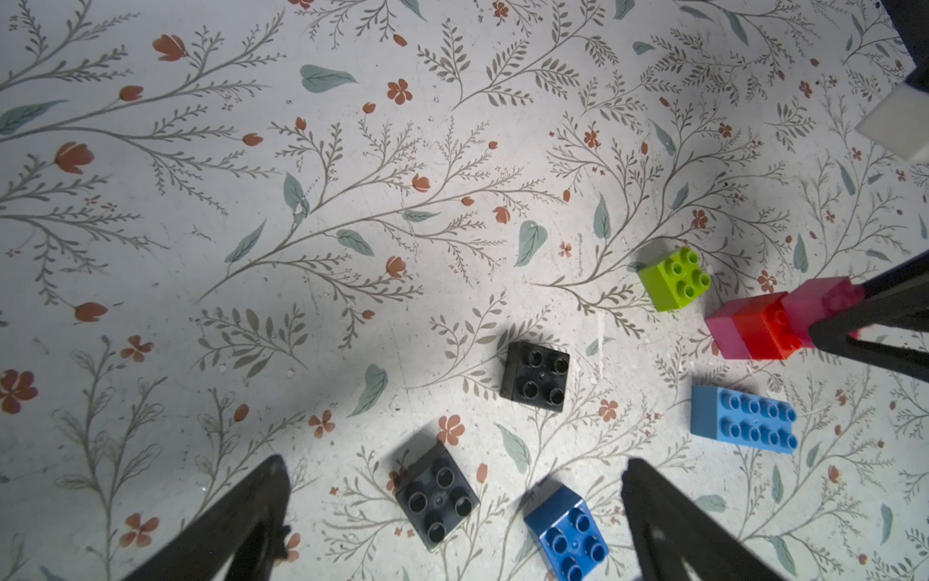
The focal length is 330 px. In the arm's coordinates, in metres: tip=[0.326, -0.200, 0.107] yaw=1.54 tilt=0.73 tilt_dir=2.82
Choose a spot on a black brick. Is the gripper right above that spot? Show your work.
Black brick: at (436, 495)
Spot straight below the gripper: (424, 425)
Offset right in the image ~ 0.004 m
Offset up in the image ~ -0.028 m
Image right, in the arm's axes = (cos(yaw), sin(yaw)) = (cos(1.54), sin(1.54)) = (0.031, 1.000)
Image up, in the arm's axes = (-sin(yaw), cos(yaw)) = (-1.000, 0.031)
Move = offset right * image right + offset up * image up = 0.004 * (0.031, 1.000) + (-0.028) * (-1.000, 0.031) = (0.028, 0.003) m
Target = tip + move = (0.326, -0.200) + (0.028, 0.003) = (0.354, -0.197) m
Distance to move = sqrt(0.028**2 + 0.003**2) = 0.028 m
Lined up (within 0.02 m)? 0.028 >= 0.02, so no
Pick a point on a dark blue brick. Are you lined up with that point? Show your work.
Dark blue brick: at (568, 534)
Spot straight below the gripper: (424, 425)
Offset right in the image ~ 0.076 m
Offset up in the image ~ -0.052 m
Image right, in the arm's axes = (cos(yaw), sin(yaw)) = (cos(1.54), sin(1.54)) = (0.031, 1.000)
Image up, in the arm's axes = (-sin(yaw), cos(yaw)) = (-1.000, 0.031)
Move = offset right * image right + offset up * image up = 0.076 * (0.031, 1.000) + (-0.052) * (-1.000, 0.031) = (0.054, 0.074) m
Target = tip + move = (0.326, -0.200) + (0.054, 0.074) = (0.380, -0.126) m
Distance to move = sqrt(0.054**2 + 0.074**2) = 0.092 m
Lined up (within 0.02 m)? 0.092 >= 0.02, so no
